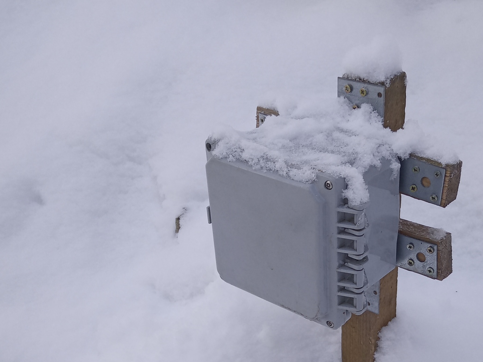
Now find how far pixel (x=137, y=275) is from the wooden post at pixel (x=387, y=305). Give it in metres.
0.83 m
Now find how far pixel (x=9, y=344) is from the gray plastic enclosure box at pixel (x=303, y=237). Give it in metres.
1.08 m
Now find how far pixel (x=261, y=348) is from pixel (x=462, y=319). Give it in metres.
0.48 m
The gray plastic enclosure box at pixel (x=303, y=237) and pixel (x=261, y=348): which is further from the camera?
pixel (x=261, y=348)
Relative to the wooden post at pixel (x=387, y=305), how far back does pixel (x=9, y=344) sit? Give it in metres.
0.33 m
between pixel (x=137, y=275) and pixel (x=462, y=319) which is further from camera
pixel (x=137, y=275)
